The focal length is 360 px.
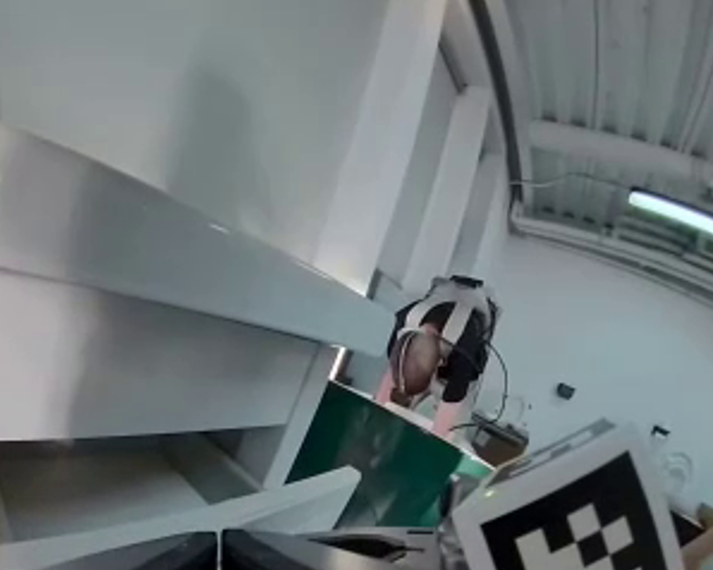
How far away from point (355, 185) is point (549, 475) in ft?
4.482

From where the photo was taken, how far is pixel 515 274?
13.094ft

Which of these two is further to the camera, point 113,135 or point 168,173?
point 168,173

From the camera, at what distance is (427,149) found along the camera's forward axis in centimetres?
213.2

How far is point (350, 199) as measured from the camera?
4.583ft

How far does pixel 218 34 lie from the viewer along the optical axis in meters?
0.813

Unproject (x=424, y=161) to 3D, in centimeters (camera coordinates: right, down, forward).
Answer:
(39.4, -68.4, 213.7)

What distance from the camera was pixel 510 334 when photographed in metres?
3.864

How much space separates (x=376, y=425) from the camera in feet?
1.589

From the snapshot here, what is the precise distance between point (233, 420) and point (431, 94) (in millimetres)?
2220

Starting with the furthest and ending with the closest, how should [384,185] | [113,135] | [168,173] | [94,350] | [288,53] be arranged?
1. [384,185]
2. [288,53]
3. [168,173]
4. [113,135]
5. [94,350]

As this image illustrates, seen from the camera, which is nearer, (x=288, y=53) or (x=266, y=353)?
(x=266, y=353)

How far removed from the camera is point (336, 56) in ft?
4.115

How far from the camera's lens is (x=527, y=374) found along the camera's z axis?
3.745m

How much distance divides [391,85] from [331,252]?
71.9 centimetres

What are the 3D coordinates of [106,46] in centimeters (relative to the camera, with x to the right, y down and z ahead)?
(-44.0, -51.4, 57.0)

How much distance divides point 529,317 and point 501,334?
34.7cm

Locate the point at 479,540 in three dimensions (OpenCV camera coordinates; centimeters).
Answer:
(4.5, 7.6, 10.1)

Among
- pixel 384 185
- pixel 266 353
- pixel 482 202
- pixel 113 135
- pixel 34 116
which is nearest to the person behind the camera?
pixel 266 353

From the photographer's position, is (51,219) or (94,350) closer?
(51,219)

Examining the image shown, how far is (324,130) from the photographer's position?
1269mm

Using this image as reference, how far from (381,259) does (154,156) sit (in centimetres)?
135.4

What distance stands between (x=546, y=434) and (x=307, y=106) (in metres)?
3.777
